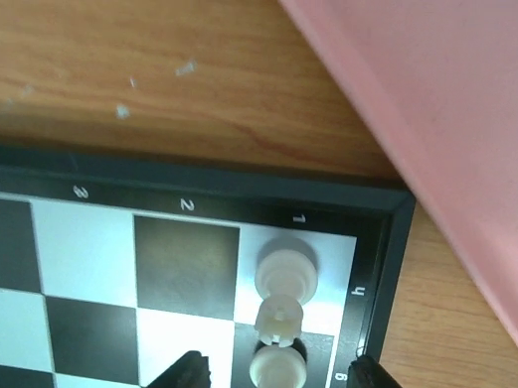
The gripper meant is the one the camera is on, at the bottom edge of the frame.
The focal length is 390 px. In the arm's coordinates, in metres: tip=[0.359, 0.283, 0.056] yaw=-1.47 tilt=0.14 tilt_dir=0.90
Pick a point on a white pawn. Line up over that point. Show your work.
White pawn: pixel (284, 275)
Going straight down, the gripper lands at: (291, 318)
Offset right in the picture ~ -0.001 m
Offset up in the picture ~ 0.019 m
Picture right, in the arm's axes = (cos(yaw), sin(yaw)) = (cos(-1.47), sin(-1.47)) = (0.101, -0.995)
Picture up, in the arm's axes = (-sin(yaw), cos(yaw)) = (0.995, 0.101)
Move = offset right * picture right + offset up * picture up = -0.001 * (0.101, -0.995) + 0.019 * (0.995, 0.101) = (0.019, 0.003) m
Goal = tip + move = (0.359, 0.283) + (0.019, 0.003) = (0.378, 0.286) m
Distance to move = sqrt(0.019**2 + 0.003**2) = 0.019 m
Already lined up (within 0.02 m)? 0.019 < 0.02, so yes
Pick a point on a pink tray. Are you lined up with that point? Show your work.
Pink tray: pixel (472, 91)
Going straight down, the gripper lands at: (291, 318)
Offset right in the picture ~ 0.047 m
Offset up in the picture ~ 0.066 m
Picture right, in the arm's axes = (cos(yaw), sin(yaw)) = (cos(-1.47), sin(-1.47)) = (0.101, -0.995)
Picture up, in the arm's axes = (-sin(yaw), cos(yaw)) = (0.995, 0.101)
Move = offset right * picture right + offset up * picture up = 0.047 * (0.101, -0.995) + 0.066 * (0.995, 0.101) = (0.070, -0.040) m
Goal = tip + move = (0.359, 0.283) + (0.070, -0.040) = (0.429, 0.243) m
Distance to move = sqrt(0.070**2 + (-0.040)**2) = 0.081 m
Lined up (within 0.02 m)? 0.081 >= 0.02, so no
